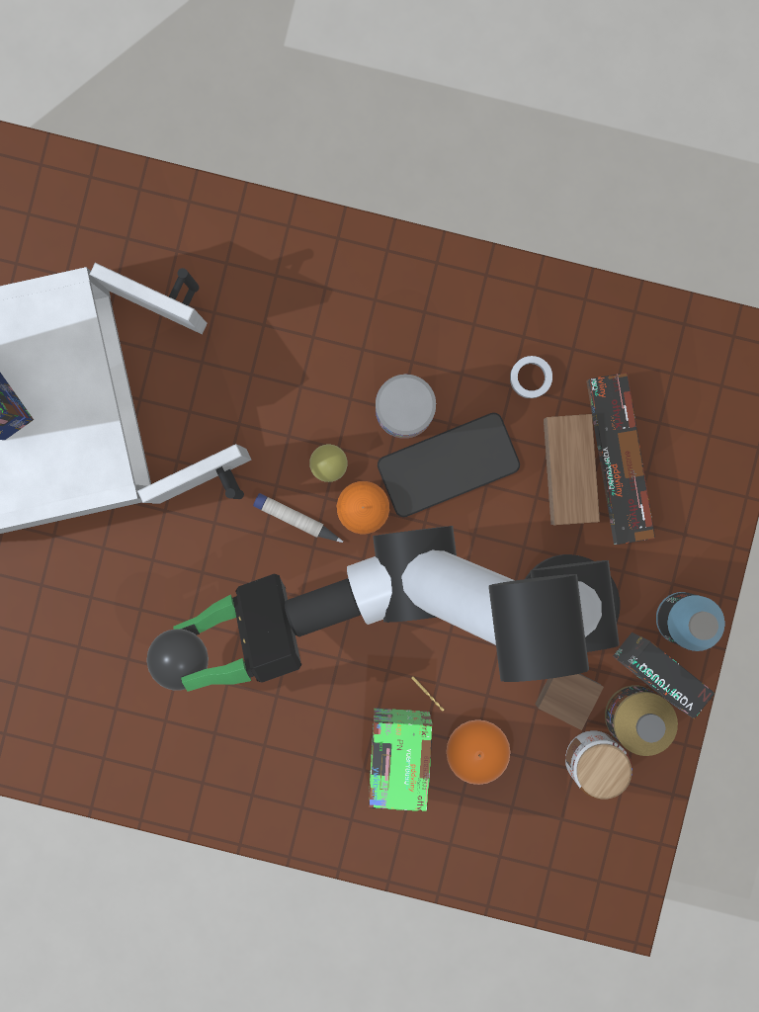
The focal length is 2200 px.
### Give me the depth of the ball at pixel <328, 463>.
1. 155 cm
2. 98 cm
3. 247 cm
3. 247 cm

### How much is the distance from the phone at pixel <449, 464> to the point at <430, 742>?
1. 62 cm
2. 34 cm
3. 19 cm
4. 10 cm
2. 34 cm

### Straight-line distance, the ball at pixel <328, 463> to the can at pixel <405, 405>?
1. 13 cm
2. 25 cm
1. 13 cm

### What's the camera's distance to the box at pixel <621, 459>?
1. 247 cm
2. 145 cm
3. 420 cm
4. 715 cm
1. 247 cm

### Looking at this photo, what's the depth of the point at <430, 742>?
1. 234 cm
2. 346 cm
1. 234 cm

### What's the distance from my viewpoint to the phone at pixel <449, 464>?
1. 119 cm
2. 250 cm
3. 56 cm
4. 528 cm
2. 250 cm

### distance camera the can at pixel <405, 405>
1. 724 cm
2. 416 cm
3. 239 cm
3. 239 cm

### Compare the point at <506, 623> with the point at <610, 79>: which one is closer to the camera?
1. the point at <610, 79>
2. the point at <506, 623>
2. the point at <506, 623>

